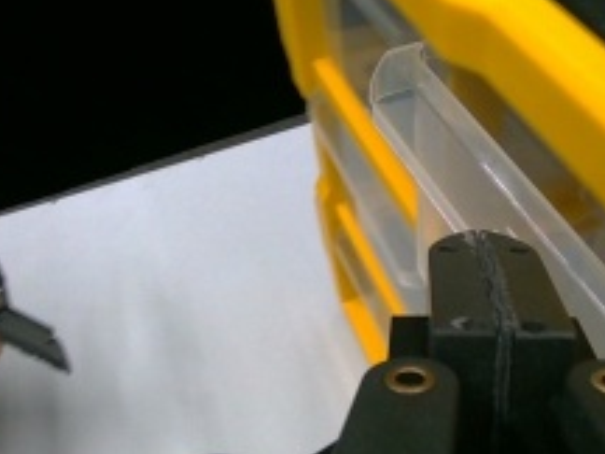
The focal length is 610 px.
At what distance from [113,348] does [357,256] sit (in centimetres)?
21.5

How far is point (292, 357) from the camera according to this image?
1.411 ft

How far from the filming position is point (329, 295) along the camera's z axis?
0.46 m

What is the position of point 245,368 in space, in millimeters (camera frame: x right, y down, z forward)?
(-37, 97, 431)

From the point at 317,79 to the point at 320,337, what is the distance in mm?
213

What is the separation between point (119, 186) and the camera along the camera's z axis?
22.01 inches

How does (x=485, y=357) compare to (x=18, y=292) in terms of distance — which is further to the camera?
(x=18, y=292)

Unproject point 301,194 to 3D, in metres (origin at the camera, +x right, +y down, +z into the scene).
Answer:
(0.001, -0.027, 0.526)

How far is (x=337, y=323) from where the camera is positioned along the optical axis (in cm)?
44.1

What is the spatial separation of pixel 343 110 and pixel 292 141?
1.033ft

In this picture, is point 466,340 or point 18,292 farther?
point 18,292

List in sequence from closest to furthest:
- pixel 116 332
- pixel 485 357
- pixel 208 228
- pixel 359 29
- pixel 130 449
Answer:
pixel 485 357, pixel 359 29, pixel 130 449, pixel 116 332, pixel 208 228

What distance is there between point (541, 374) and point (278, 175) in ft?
1.56

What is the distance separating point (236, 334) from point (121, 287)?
10.3cm

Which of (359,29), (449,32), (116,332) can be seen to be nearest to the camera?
(449,32)

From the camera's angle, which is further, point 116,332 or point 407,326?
point 116,332

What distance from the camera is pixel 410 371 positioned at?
0.237ft

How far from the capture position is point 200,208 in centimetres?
53.1

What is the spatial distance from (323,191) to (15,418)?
0.26m

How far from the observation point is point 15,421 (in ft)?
1.42

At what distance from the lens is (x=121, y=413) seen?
0.42 meters

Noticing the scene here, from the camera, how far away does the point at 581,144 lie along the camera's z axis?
0.10 m

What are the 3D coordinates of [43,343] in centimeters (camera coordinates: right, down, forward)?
(-12.5, 5.7, 32.6)
